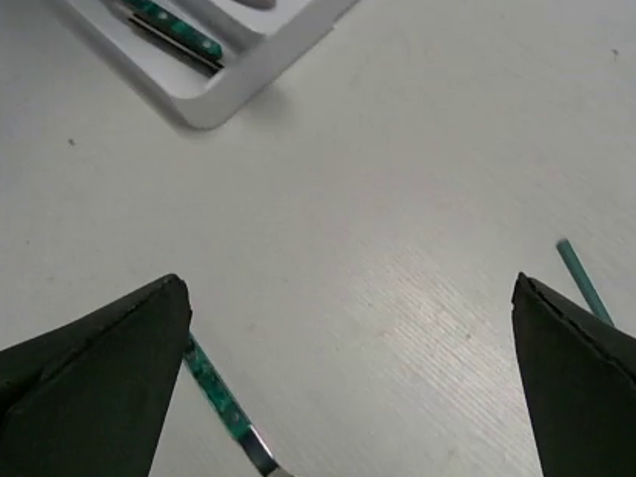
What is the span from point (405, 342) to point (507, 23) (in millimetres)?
257

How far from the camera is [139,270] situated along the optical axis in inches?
16.46

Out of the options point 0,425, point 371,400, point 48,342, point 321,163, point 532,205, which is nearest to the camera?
point 0,425

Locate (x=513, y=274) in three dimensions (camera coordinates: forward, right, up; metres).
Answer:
(0.382, 0.127, -0.023)

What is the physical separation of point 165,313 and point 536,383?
82 mm

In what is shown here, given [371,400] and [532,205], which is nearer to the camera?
[371,400]

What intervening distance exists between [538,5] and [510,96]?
3.41 inches

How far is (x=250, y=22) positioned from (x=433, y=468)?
34.8 centimetres

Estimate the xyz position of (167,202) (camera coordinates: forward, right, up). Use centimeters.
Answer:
(43.3, -10.4, 2.6)

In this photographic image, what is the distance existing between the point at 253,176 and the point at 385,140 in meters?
0.097

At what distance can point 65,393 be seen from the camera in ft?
0.311

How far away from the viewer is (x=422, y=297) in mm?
385

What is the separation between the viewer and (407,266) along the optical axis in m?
0.393

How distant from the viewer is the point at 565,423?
4.21 inches

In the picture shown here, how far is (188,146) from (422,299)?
7.93 inches

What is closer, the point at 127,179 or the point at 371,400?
the point at 371,400

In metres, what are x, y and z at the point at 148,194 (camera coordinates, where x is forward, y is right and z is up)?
(0.437, -0.118, 0.031)

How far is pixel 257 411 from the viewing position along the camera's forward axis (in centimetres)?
37.5

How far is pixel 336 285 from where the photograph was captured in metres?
0.395

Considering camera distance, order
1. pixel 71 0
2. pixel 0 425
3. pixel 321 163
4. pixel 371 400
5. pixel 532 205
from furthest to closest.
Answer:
1. pixel 71 0
2. pixel 321 163
3. pixel 532 205
4. pixel 371 400
5. pixel 0 425

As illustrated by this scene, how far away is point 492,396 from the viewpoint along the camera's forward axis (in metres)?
0.358

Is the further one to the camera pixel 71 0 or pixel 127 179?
pixel 71 0

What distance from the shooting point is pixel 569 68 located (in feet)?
1.403
